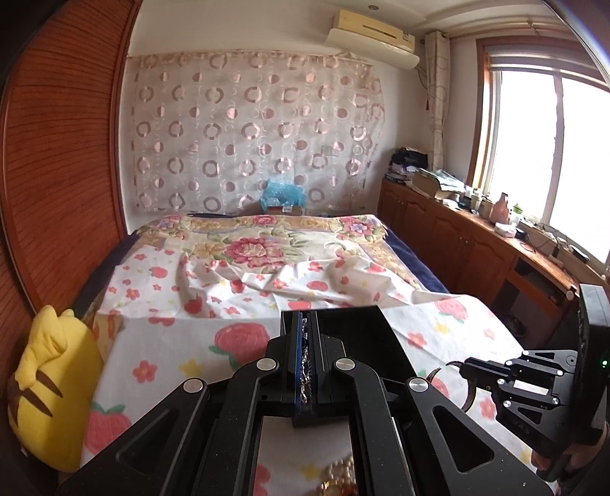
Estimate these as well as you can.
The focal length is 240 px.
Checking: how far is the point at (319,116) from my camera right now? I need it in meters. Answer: 1.74 metres.
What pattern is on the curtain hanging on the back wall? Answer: It has a pattern of rings and circles.
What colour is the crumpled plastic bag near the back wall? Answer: Blue
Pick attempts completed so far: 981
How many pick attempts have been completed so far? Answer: 981 pick attempts
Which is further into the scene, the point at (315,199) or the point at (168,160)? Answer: The point at (315,199).
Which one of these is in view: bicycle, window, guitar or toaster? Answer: Window
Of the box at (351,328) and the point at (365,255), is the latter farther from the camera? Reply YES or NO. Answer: YES.
